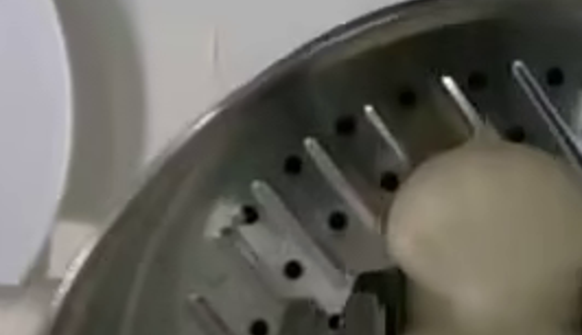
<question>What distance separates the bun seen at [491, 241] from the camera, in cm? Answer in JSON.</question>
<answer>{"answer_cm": 21.5}</answer>
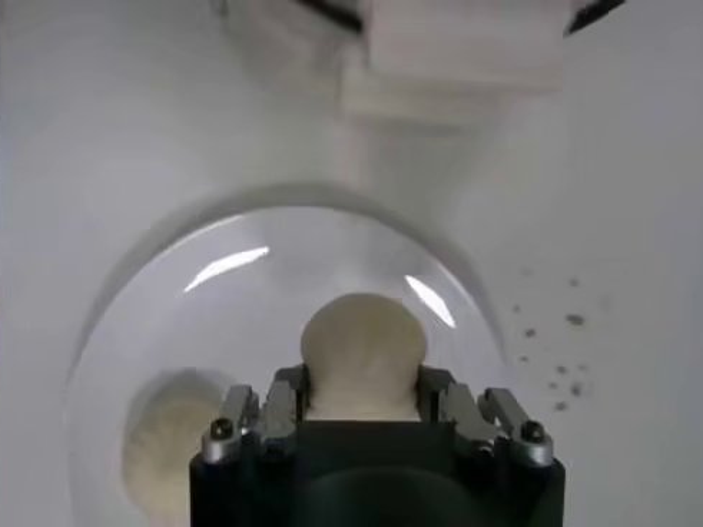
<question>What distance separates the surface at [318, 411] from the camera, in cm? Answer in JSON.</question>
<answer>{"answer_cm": 21.3}</answer>
